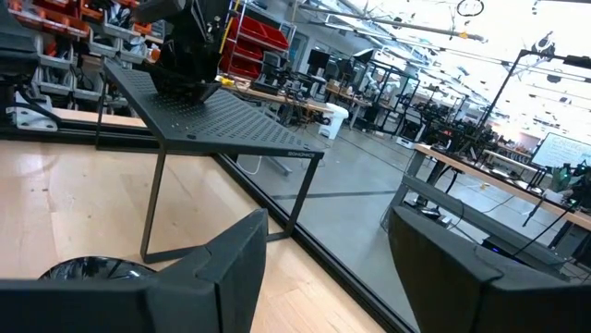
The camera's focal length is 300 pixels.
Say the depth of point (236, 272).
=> 7.0 centimeters
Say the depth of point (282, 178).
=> 305.0 centimeters
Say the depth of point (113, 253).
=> 33.2 centimeters
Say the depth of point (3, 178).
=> 38.1 centimeters
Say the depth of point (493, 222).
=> 211.7 centimeters
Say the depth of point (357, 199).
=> 324.7 centimeters
